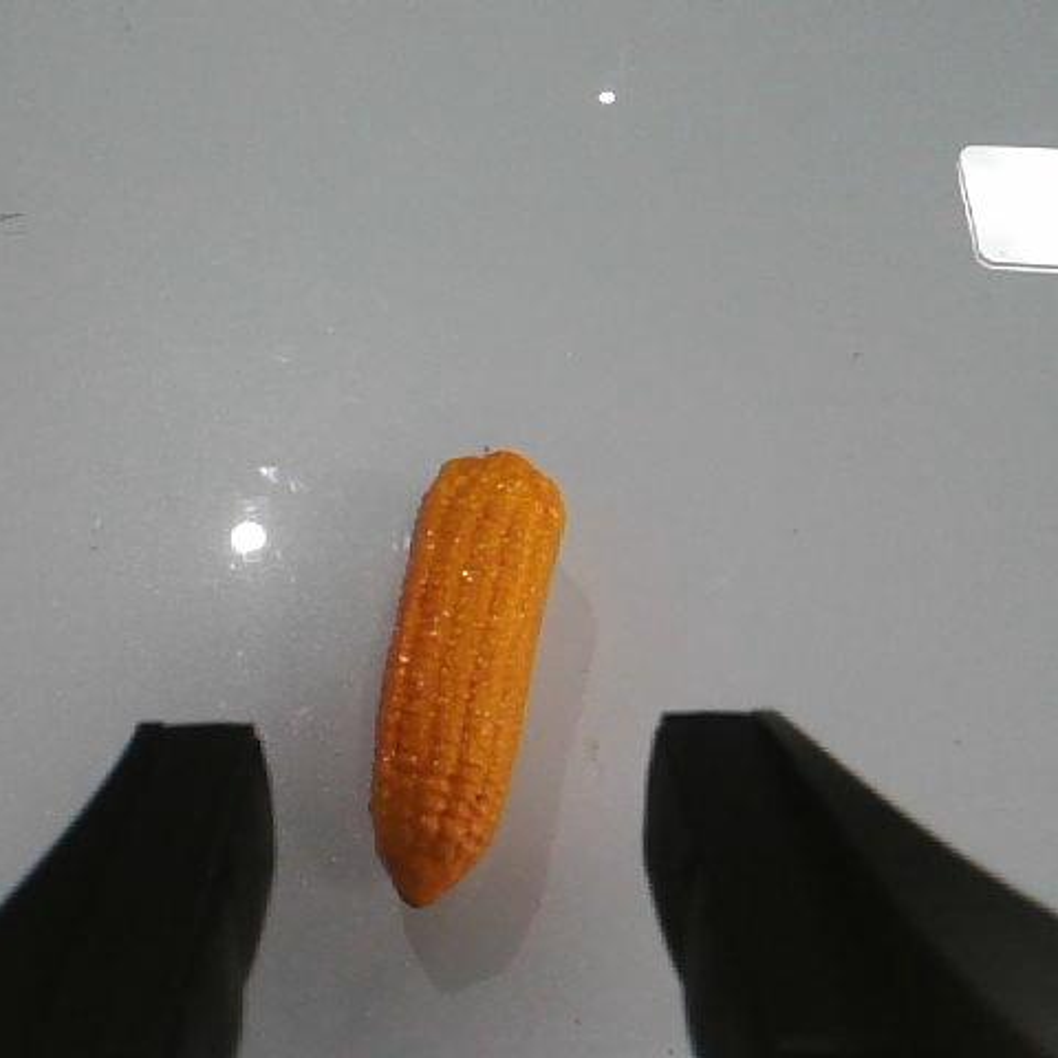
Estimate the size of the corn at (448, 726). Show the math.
Real size ≈ 13.5 cm
Endpoints: (413, 904), (504, 453)
Size in pixels = sqrt((504 - 413)^2 + (904 - 453)^2) = 460 px
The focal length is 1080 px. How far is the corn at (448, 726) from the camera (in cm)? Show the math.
Depth = focal length * real size / size in pixels = 1080 * 13.5 / 460 = 31.7 cm
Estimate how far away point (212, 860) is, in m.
0.09
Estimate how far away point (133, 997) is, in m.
0.07
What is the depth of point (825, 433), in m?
0.39
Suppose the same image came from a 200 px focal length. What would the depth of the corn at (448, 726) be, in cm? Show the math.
Depth = focal length * real size / size in pixels = 200 * 13.5 / 460 = 5.9 cm
